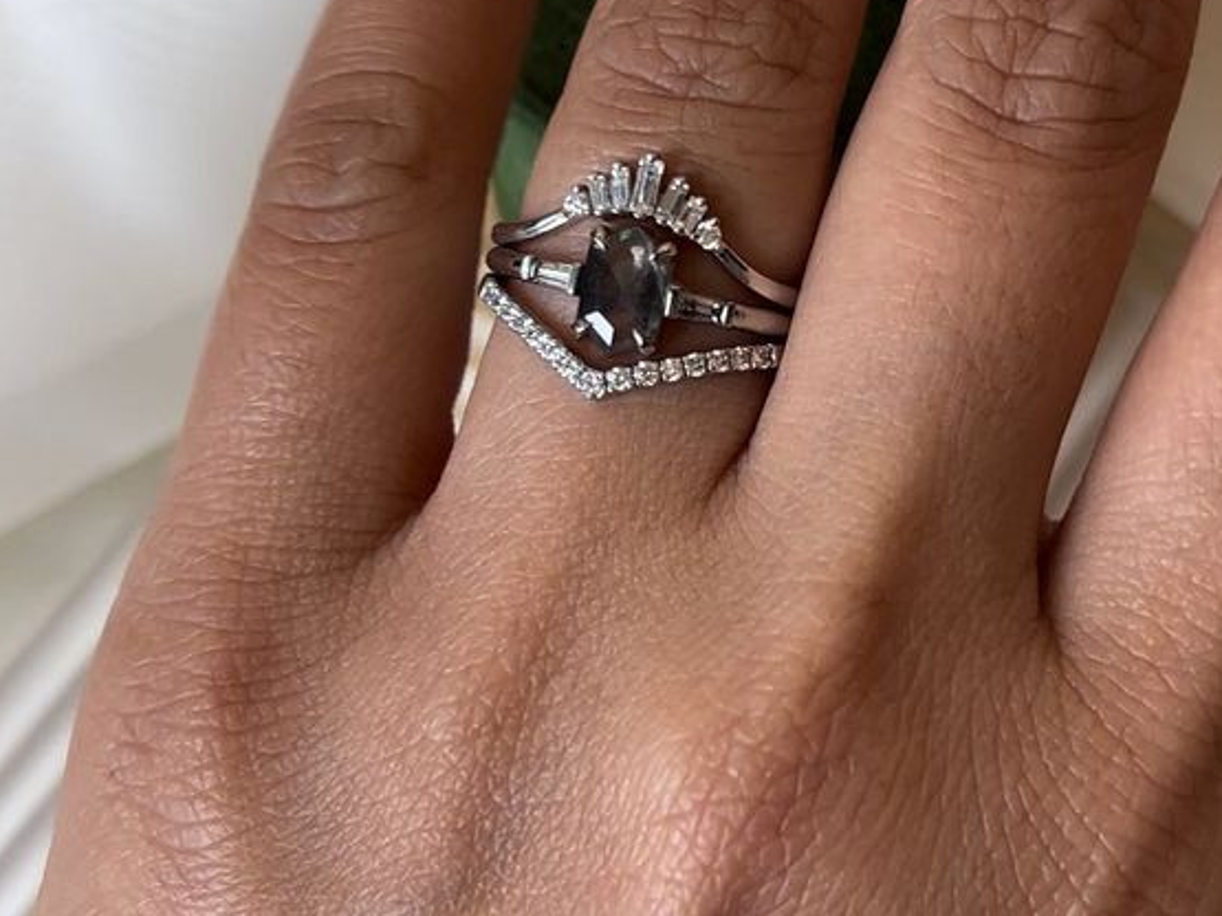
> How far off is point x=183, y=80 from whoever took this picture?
8.3 in
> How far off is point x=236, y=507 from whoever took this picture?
7.2 in
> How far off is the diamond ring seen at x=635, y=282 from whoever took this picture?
6.8 in
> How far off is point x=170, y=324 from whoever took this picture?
8.8 in
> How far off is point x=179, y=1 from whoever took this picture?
8.2 in
